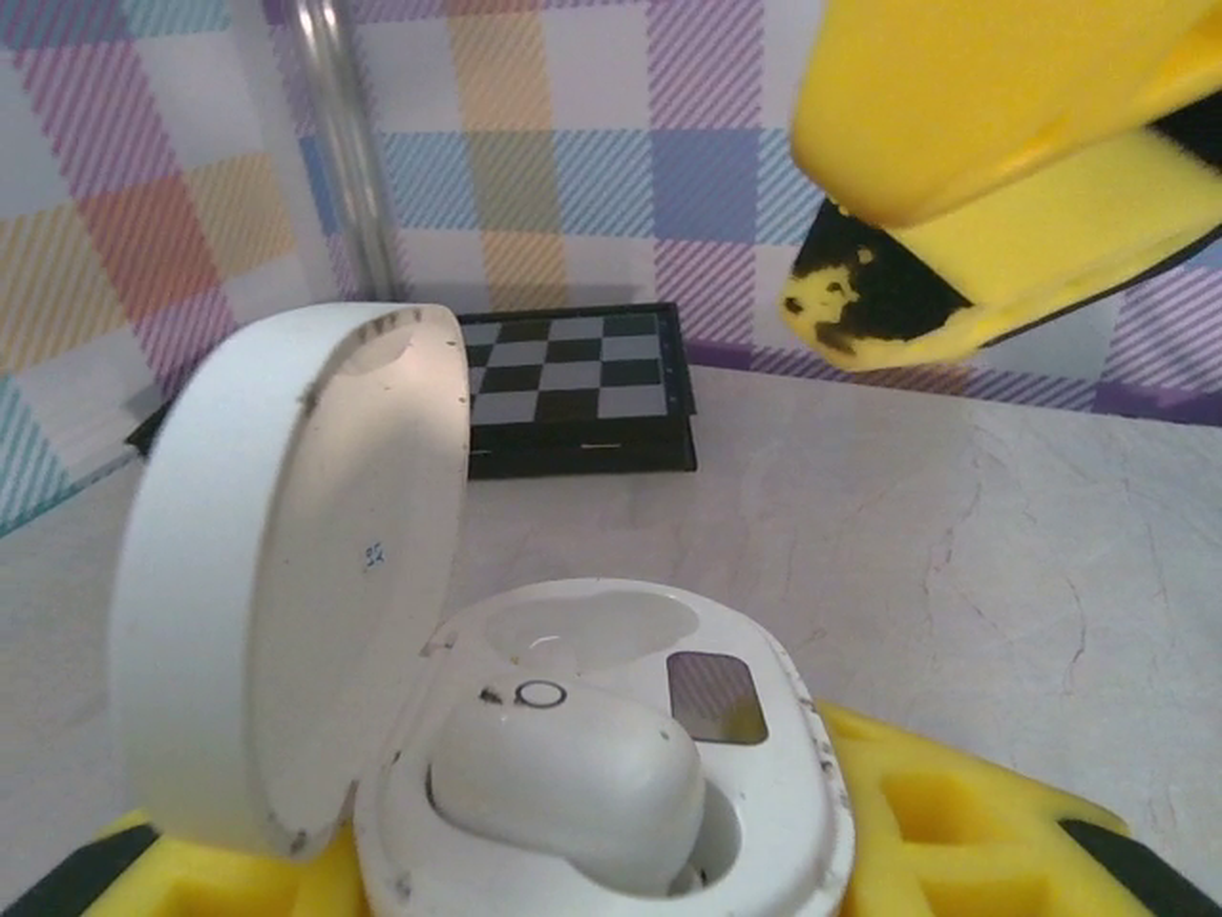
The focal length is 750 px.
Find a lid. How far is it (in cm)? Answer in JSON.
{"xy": [256, 449], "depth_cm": 4.1}
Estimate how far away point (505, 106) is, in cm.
63.4
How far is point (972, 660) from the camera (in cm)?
32.6
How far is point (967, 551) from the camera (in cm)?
38.6
